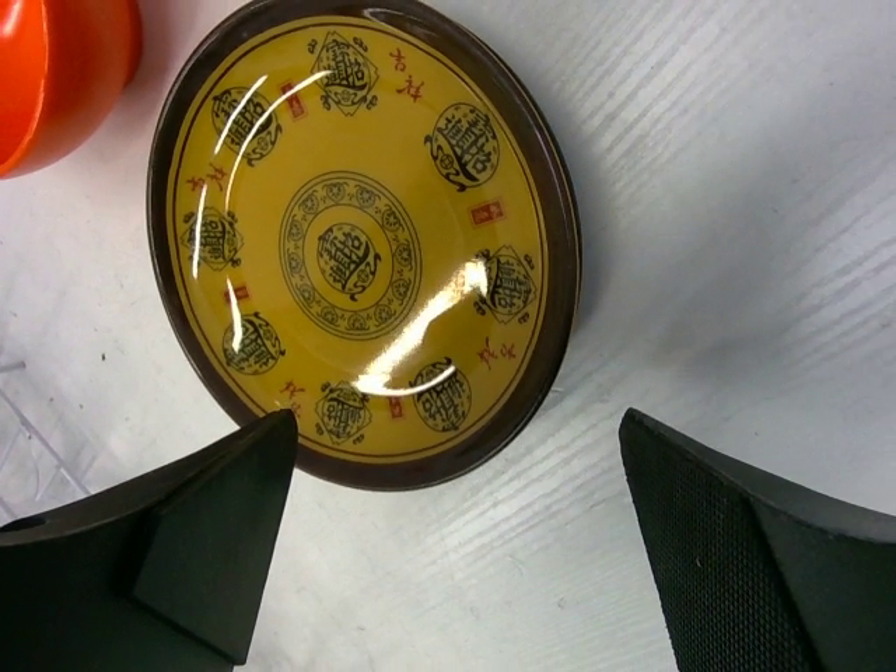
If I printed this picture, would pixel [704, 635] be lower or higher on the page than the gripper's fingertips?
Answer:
Lower
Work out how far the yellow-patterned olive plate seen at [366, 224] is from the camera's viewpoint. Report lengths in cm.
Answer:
17.4 cm
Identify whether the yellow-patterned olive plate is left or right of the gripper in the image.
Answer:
Left
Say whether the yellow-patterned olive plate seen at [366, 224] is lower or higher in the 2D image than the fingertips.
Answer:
Higher
